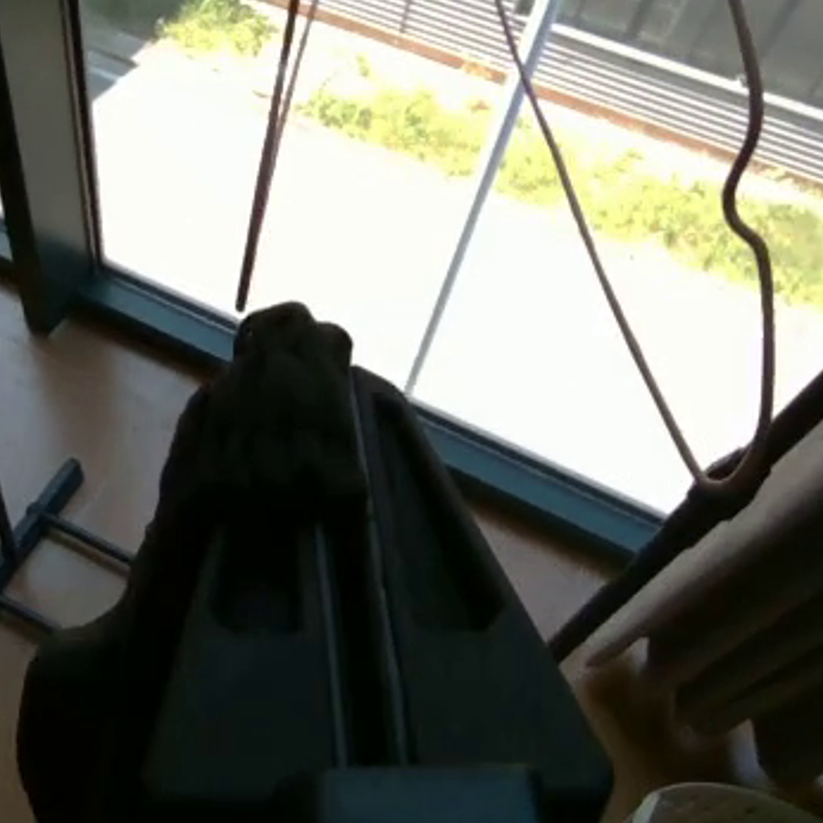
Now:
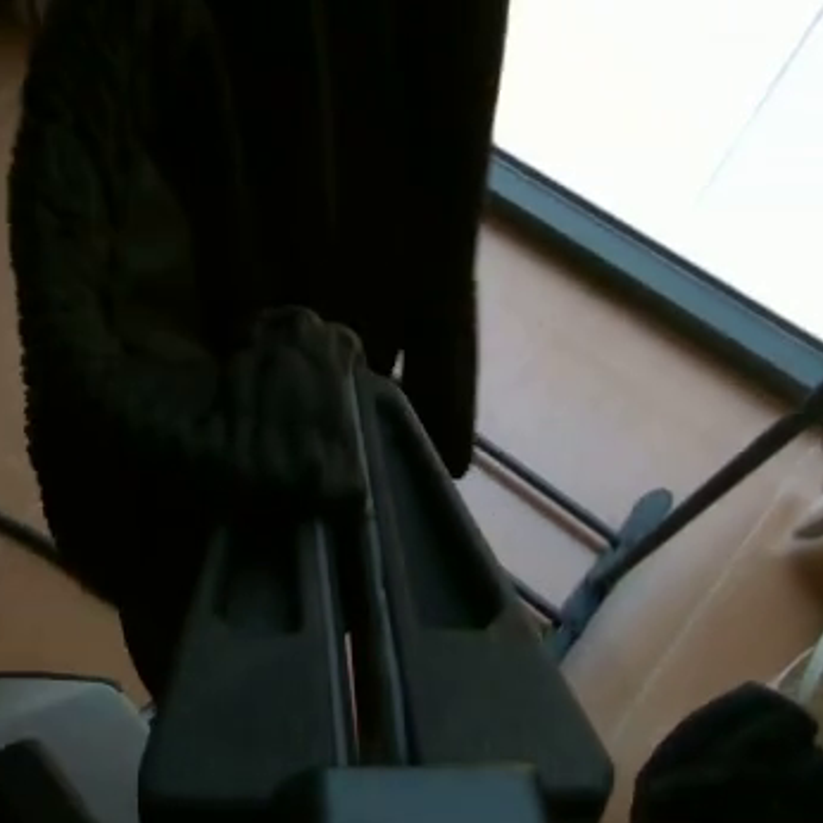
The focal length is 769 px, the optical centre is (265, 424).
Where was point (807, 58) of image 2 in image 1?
[498, 257]
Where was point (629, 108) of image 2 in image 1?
[364, 297]
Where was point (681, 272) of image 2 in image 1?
[441, 430]
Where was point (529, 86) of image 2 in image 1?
[273, 281]
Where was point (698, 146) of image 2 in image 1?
[429, 325]
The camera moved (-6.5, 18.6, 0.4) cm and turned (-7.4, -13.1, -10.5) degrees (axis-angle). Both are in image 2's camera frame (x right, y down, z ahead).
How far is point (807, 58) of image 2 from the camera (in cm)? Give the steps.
In image 1: (498, 257)
Lens distortion: too large to triangulate
Estimated depth ~ 100.7 cm
